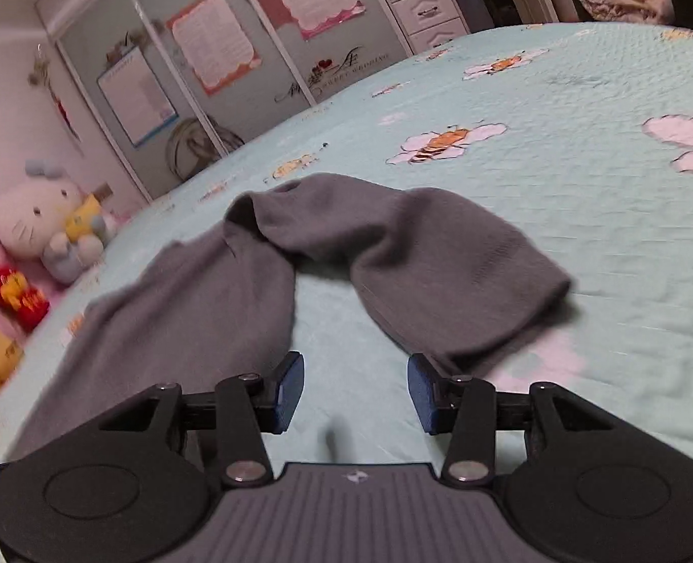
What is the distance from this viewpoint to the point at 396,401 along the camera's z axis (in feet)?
0.55

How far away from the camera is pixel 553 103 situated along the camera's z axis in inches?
13.67

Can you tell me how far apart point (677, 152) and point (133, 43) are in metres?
2.81

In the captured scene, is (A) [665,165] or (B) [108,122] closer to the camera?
(A) [665,165]

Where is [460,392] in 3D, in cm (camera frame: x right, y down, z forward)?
(3.0, 2.9, 9.4)

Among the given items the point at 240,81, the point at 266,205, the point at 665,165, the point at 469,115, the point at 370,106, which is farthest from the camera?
the point at 240,81

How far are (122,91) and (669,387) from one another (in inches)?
114.04

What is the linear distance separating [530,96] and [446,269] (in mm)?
348

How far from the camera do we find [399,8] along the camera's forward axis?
6.045 ft

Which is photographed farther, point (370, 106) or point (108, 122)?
point (108, 122)

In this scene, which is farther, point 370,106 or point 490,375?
point 370,106

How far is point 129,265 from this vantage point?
79.0 cm

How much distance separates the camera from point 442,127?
448 millimetres

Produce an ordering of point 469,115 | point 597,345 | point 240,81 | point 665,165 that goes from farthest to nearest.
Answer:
point 240,81 > point 469,115 > point 665,165 > point 597,345

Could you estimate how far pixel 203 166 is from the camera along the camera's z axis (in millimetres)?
2387

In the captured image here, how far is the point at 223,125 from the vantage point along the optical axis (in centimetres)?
225.6

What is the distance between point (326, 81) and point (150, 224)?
1532 millimetres

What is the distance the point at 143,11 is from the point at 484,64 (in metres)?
2.37

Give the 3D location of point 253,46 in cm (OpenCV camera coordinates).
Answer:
(-59.3, -144.8, 197.9)

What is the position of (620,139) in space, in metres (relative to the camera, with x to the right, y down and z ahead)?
(0.219, -0.114, 0.231)

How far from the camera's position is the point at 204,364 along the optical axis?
242 mm

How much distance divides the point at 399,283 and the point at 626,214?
0.477 ft

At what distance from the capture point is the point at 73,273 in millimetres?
1263
